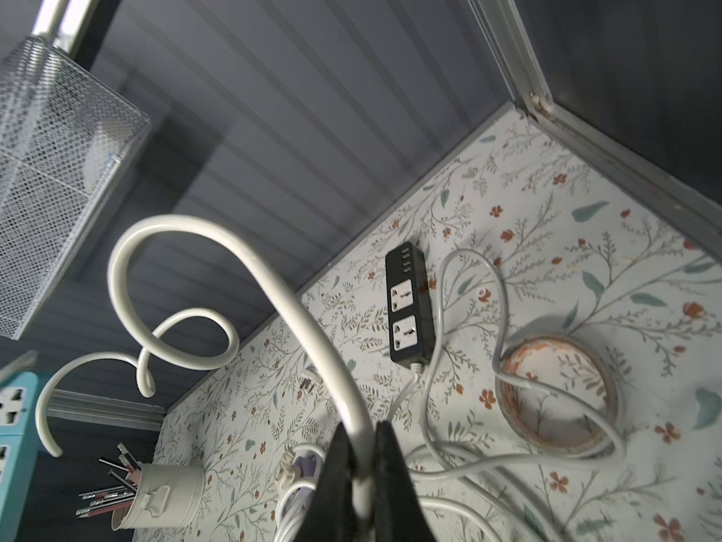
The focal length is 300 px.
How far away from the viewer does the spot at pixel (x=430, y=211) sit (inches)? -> 18.5 inches
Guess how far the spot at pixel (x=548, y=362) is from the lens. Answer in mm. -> 279 millimeters
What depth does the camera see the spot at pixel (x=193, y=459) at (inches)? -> 26.6 inches
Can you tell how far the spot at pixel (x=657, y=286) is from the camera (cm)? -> 24.4 centimeters
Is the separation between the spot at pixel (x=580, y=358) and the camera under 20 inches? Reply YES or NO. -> YES
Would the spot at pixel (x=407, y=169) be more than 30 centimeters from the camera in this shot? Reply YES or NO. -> YES
